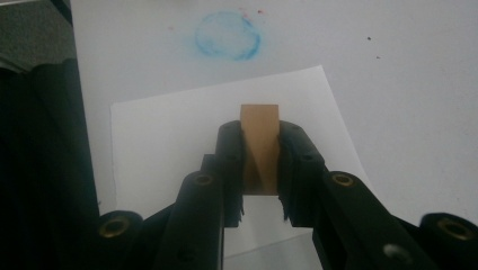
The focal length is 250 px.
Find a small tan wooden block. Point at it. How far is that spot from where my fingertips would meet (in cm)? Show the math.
Where the fingertips would meet: at (258, 149), depth ≈ 11.2 cm
Small tan wooden block: at (259, 115), depth ≈ 10.5 cm
Ahead = object depth - fingertip depth = 10.5 - 11.2 = -0.7 cm
Right of the fingertips ≈ 0.0 cm
Down from the fingertips ≈ -1.5 cm
Straight-line distance = √(ahead² + right² + down²) = √((-0.7)² + 0.0² + (-1.5)²) = 1.7 cm
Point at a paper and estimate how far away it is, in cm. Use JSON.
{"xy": [165, 126], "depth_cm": 15.6}
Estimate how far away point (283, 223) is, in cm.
14.2
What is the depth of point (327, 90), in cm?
17.5
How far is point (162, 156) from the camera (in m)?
0.150
